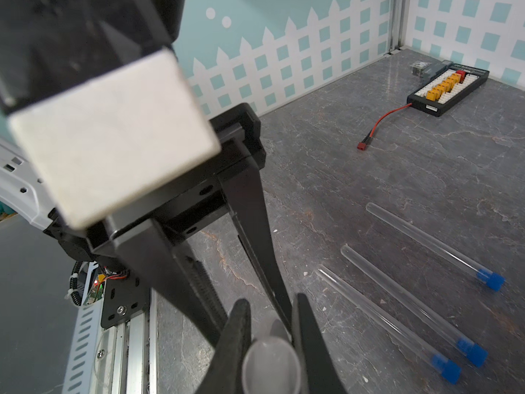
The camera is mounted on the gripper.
fingertip distance (the blue stopper located at (450,370)): 25.6 centimeters
the tube located at (454,256) sideways distance from gripper: 22.8 centimeters right
